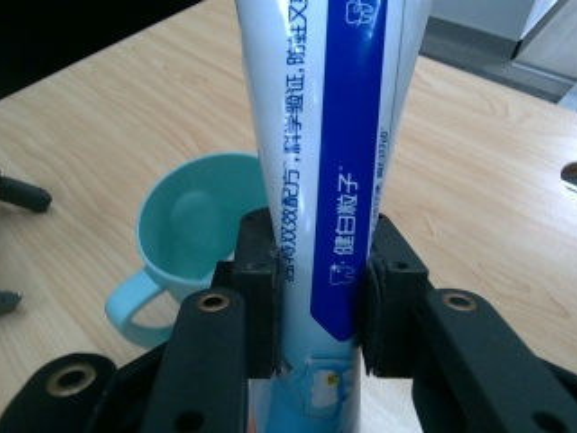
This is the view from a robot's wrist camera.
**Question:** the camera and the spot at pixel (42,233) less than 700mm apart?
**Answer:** Yes

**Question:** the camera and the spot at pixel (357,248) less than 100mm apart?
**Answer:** Yes

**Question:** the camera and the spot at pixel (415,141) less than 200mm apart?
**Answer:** No

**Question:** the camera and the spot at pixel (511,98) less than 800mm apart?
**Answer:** Yes

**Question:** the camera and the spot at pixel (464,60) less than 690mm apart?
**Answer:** No

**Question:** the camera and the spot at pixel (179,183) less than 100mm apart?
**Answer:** No

